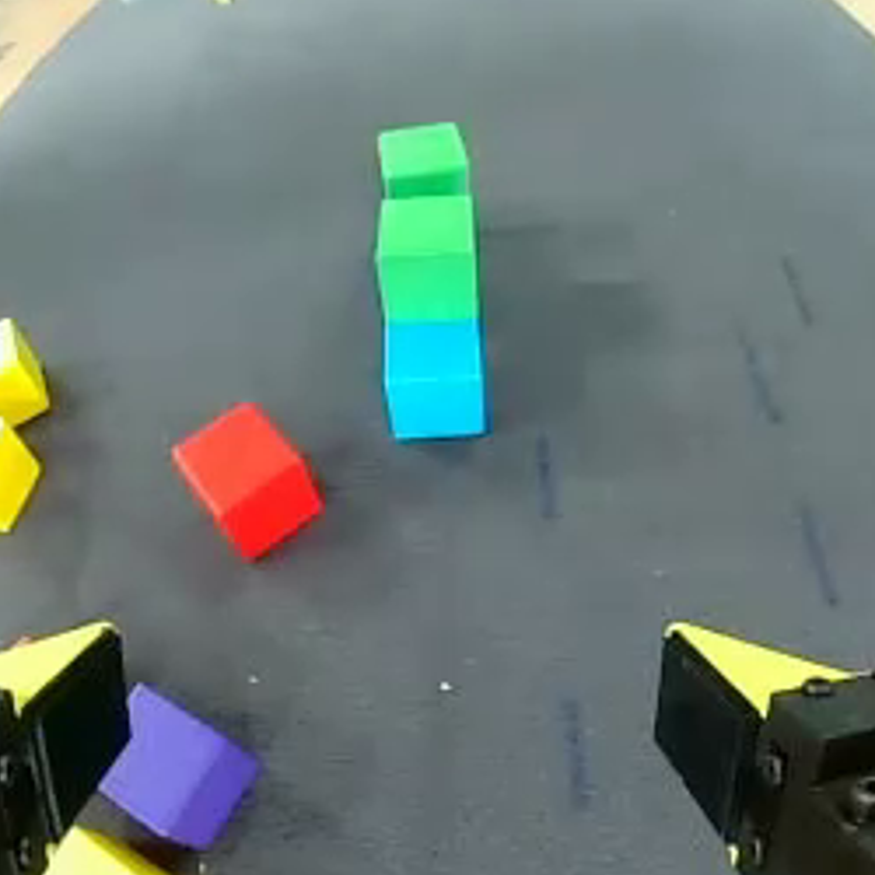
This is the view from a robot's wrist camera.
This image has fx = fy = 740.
How far away from the viewer does the red cube seen at (243, 470) sit? Tell me briefly.
Answer:
Close to 210 millimetres.
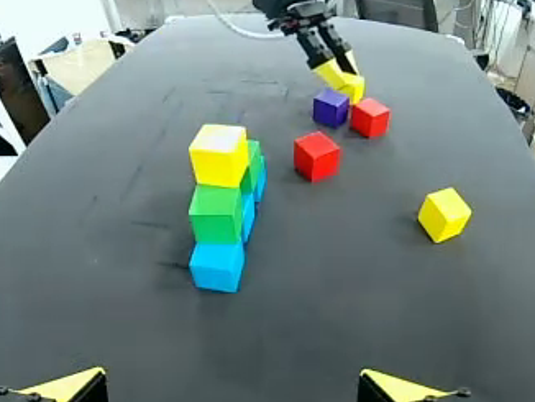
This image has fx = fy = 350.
How far away from the viewer does the yellow cube seen at (442, 215) sit? Tell me briefly.
Answer:
Close to 235 millimetres.
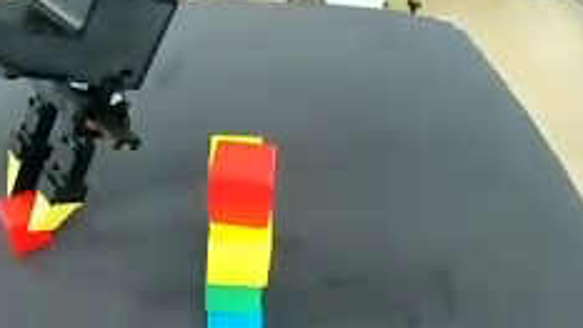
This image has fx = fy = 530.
How far away from the viewer does the red cube seen at (243, 164) sit? Tell me briefly.
Answer:
Close to 247 millimetres.
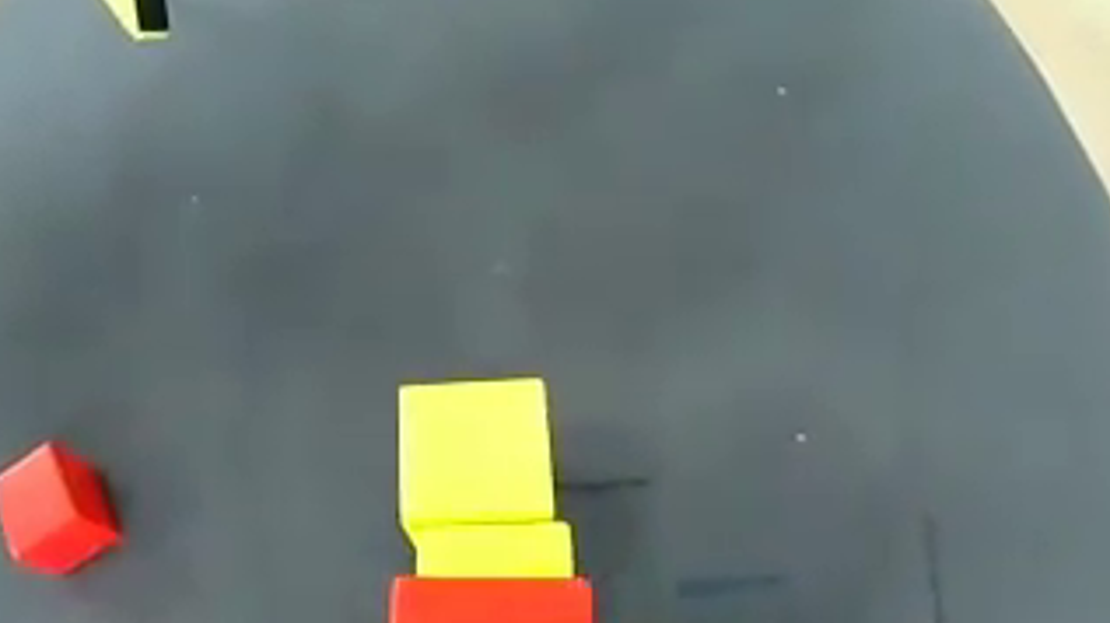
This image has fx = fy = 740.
How far away from the viewer does the yellow cube seen at (474, 439) sit? Tell me briefly.
Answer:
Close to 149 millimetres.
